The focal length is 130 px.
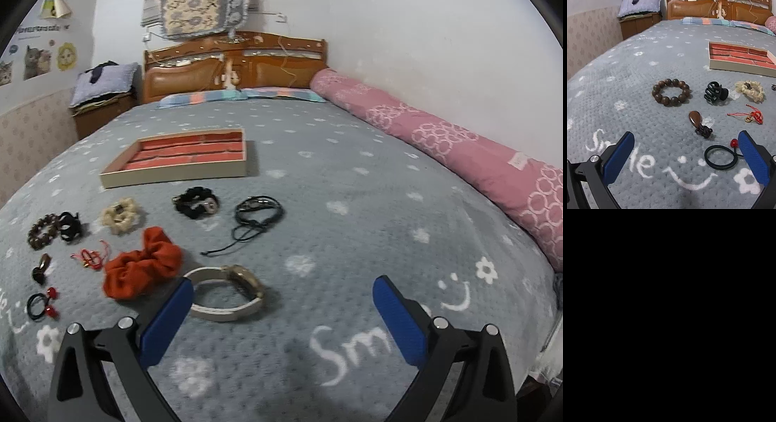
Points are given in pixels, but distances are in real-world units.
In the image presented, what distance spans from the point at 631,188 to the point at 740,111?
0.255 meters

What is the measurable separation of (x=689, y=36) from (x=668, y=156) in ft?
2.616

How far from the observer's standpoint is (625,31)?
1.690m

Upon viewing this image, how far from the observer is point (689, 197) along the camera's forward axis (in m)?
0.134

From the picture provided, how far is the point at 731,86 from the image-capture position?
312 mm

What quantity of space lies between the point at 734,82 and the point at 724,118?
147 mm

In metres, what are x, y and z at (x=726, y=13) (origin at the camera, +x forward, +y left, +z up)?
(1.365, -0.775, 1.352)

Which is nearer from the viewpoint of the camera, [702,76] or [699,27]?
[702,76]

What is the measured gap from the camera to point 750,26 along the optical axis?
1.126 meters

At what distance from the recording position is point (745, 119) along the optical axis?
0.226 metres

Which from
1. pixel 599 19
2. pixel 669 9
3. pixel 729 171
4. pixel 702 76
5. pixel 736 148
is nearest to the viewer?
pixel 729 171

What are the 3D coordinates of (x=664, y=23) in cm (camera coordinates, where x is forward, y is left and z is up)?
(135.5, 10.8, 101.6)

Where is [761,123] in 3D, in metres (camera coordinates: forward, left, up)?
(0.211, -0.187, -0.043)

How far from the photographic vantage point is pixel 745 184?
5.17 inches

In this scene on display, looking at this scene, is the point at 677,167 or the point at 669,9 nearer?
the point at 677,167

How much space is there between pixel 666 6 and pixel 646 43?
147.3cm

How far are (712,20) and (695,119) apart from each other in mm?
1537

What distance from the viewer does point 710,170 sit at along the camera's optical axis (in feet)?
0.527

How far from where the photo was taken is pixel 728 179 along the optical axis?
0.144 metres

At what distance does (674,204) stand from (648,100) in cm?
22.4

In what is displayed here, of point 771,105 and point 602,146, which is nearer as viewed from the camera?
point 602,146

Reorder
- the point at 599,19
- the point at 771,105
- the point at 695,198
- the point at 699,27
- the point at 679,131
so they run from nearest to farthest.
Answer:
1. the point at 695,198
2. the point at 679,131
3. the point at 771,105
4. the point at 699,27
5. the point at 599,19

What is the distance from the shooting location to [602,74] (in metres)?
0.423
